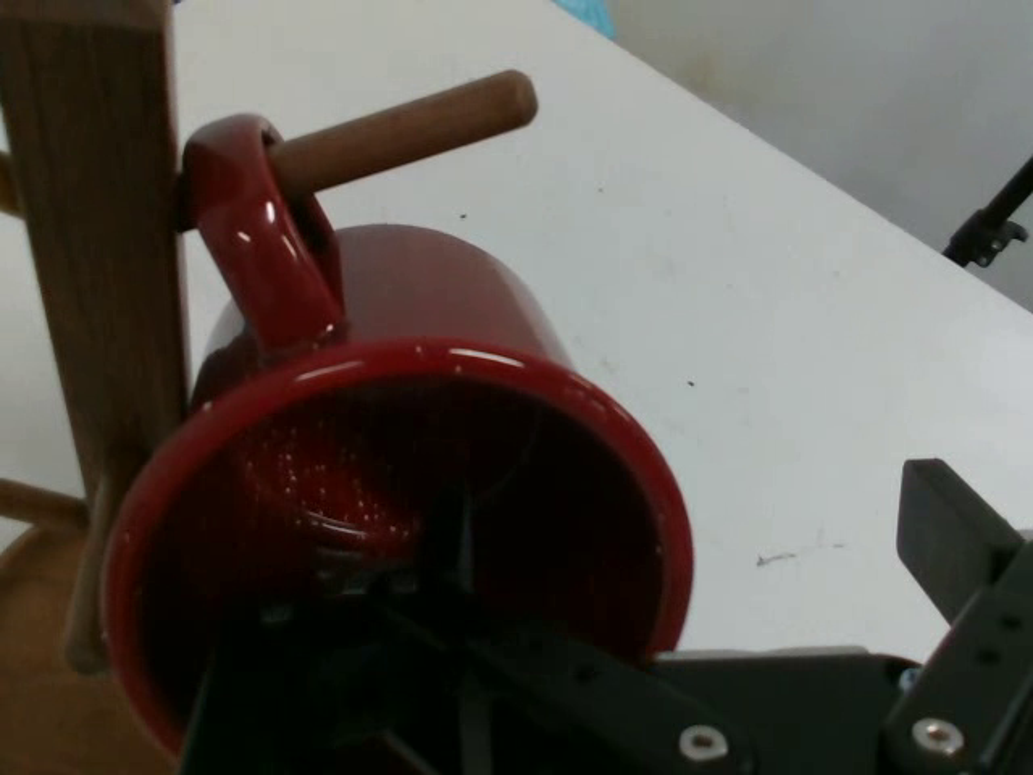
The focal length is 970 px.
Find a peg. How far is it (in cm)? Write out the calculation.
Pixel: (404, 133)
Edges: (274, 174), (535, 93)
Span in the image = √((535 - 274)² + (174 - 93)²) = 273 px
Actual span ≈ 4.5 cm
Distance from the camera = focal length × actual span / span in the image = 970 × 4.5 / 273 = 16.0 cm
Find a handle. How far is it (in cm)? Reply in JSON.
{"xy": [259, 225], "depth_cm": 15.6}
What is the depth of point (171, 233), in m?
0.16
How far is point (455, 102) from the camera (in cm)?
15.3
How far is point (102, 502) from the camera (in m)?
0.20
